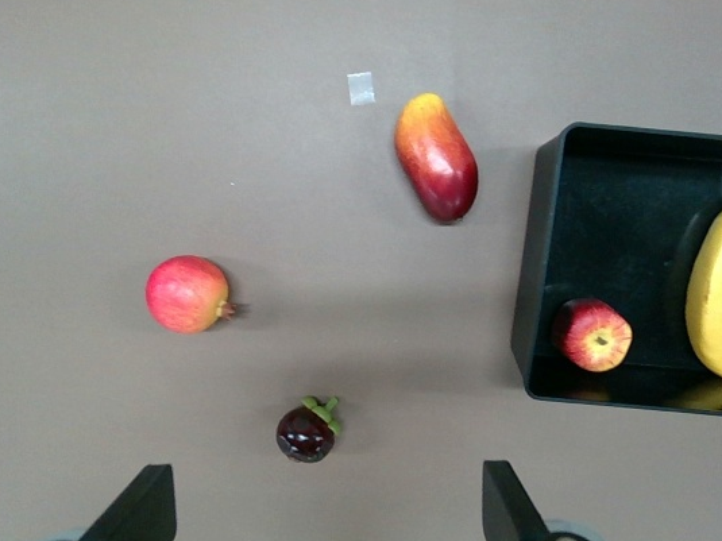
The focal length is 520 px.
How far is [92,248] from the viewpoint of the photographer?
558 millimetres

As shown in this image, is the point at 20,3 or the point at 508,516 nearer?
the point at 508,516

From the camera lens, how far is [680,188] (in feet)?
1.73

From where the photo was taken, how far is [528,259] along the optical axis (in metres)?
0.51

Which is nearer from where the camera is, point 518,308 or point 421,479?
point 518,308

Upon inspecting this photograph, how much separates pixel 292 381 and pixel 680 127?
478 mm

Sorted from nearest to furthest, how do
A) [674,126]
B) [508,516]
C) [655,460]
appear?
[508,516]
[674,126]
[655,460]

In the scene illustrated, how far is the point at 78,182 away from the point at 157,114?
0.11m

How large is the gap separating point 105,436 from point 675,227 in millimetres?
663

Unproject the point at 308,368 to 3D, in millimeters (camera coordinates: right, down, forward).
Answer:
(-57, 108, 571)

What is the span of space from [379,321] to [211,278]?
17.9cm

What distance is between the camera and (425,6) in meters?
0.50

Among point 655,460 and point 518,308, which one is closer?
point 518,308

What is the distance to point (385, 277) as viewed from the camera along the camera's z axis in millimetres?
550

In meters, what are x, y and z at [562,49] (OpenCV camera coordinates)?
(0.196, -0.215, 0.507)

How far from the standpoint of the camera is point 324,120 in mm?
525

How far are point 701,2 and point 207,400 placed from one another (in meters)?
0.64

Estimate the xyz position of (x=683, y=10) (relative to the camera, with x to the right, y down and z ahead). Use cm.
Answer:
(30.9, -24.9, 49.7)

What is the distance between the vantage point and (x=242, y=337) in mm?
568

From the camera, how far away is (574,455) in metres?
0.58

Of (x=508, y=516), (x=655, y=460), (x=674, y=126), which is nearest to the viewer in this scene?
(x=508, y=516)

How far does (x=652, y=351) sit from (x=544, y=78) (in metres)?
0.31

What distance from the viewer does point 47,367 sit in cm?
58.5
